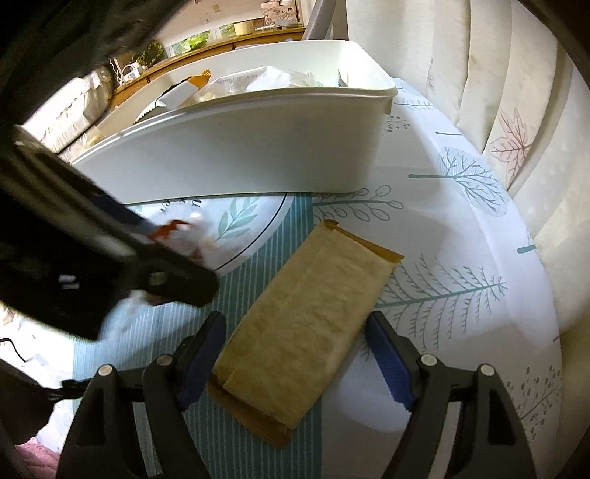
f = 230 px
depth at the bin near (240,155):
14 centimetres
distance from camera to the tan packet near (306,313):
13 centimetres
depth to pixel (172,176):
16 centimetres
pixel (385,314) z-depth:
13 centimetres
